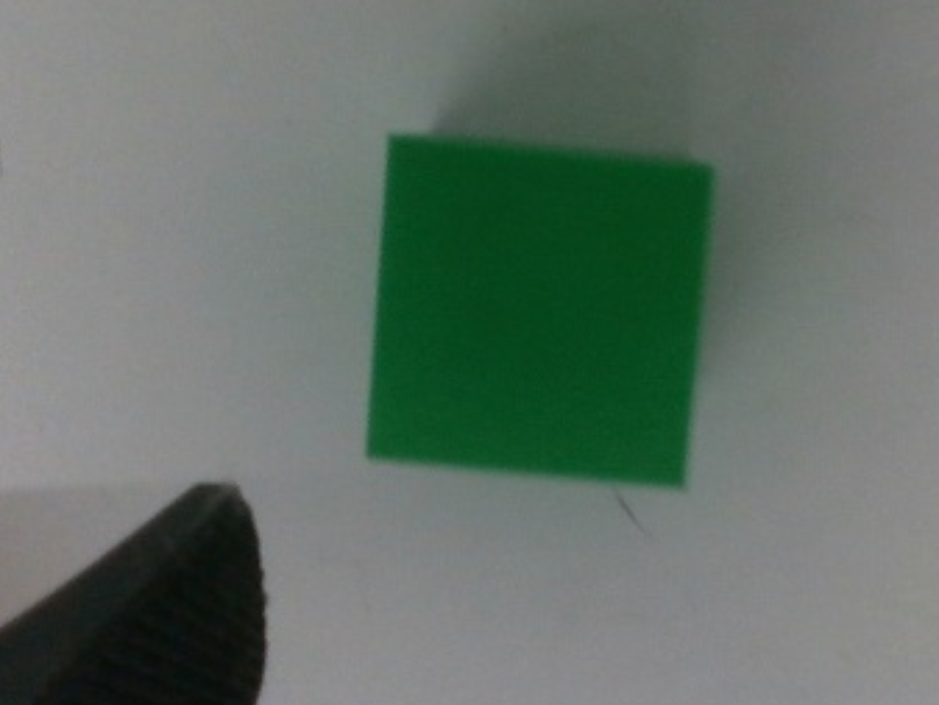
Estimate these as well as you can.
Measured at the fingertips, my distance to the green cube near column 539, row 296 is 7.2 centimeters.
